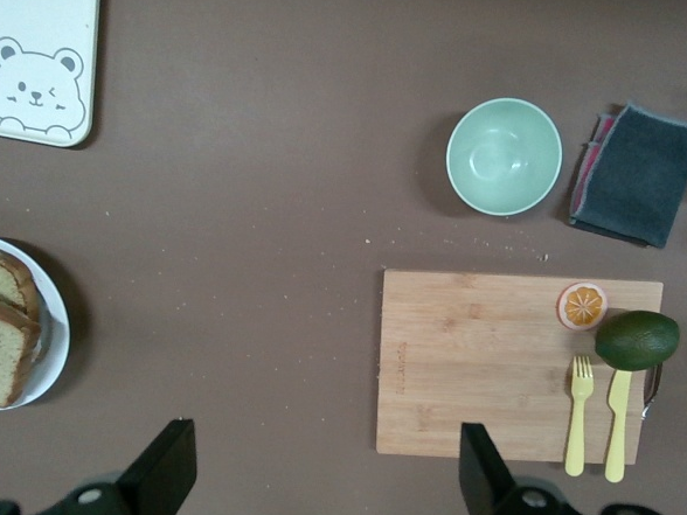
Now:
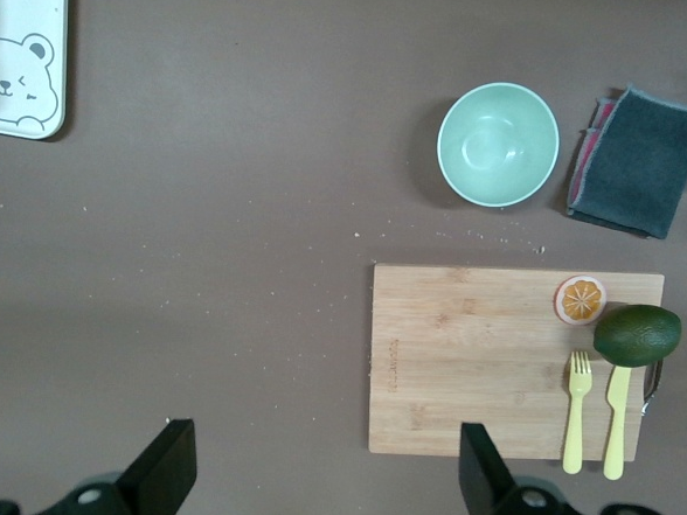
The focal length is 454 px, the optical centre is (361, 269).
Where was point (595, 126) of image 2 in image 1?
[596, 140]
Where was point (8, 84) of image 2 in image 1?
[39, 95]
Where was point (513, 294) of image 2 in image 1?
[517, 300]
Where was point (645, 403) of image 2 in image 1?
[645, 407]
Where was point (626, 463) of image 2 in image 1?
[627, 465]
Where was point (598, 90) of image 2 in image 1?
[600, 106]
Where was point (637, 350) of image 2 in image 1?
[637, 355]
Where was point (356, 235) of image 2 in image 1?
[367, 241]
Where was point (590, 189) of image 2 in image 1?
[592, 200]
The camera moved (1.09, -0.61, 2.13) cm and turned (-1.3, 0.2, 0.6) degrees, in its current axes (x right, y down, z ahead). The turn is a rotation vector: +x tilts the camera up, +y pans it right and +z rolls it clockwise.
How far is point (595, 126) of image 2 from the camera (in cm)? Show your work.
Same point in image 1: (596, 140)
Lens distortion: small
Without the rotation = (596, 140) rotated by (1.3, -0.2, -0.6) degrees = (594, 127)
Shift in x = 594 − 595 = -1 px, too small to triangulate
Depth ≈ 48.7 cm
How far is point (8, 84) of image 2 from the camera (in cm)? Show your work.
Same point in image 1: (39, 95)
Lens distortion: small
Without the rotation = (39, 95) rotated by (1.3, -0.2, -0.6) degrees = (32, 86)
Shift in x = 32 − 8 = 24 px
Pixels from centre = 32 − 361 = -329 px
Depth = (focal length × move right − pixels from centre × move ahead) ÷ shift = (454 × 1.09 − (-329) × 2.13) ÷ 24 = (494.86 − (-700.77)) ÷ 24 = 1195.63 ÷ 24 = 49.8 cm
